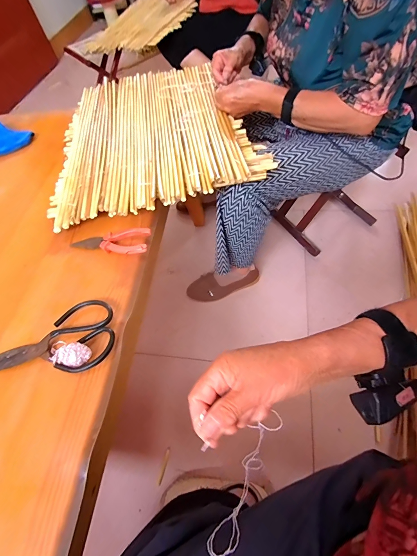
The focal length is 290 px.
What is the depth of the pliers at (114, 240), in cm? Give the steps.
Edges: (71, 245), (146, 245)
True size across the view ≈ 13.3 cm
Apparent size = 146 - 71 = 75 px
Distance = focal length × true size / apparent size = 290 × 13.3 / 75 = 51.4 cm
